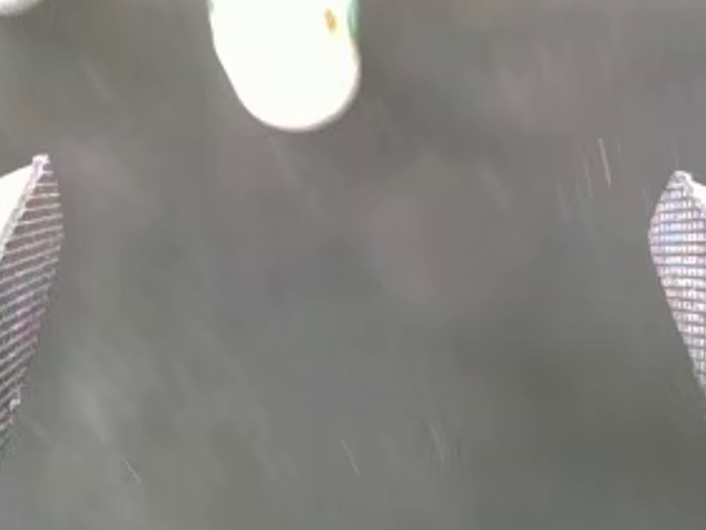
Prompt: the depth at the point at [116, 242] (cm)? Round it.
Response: about 30 cm

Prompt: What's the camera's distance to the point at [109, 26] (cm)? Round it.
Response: about 34 cm

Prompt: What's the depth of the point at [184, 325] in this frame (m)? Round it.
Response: about 0.28 m

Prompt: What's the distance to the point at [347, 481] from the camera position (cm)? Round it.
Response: about 26 cm

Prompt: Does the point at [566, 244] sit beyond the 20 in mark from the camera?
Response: no

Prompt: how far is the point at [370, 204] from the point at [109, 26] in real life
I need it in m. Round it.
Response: about 0.15 m

